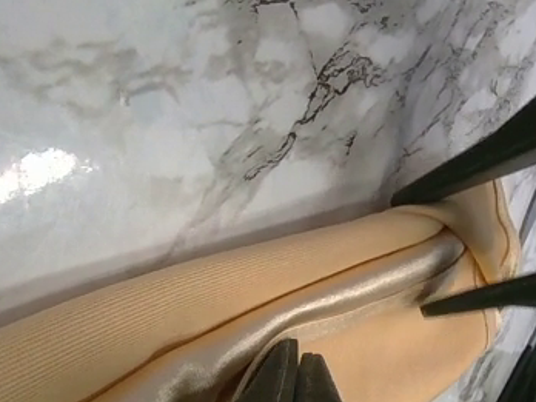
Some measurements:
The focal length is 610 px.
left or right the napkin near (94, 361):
Left
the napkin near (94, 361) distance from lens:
10.0 cm
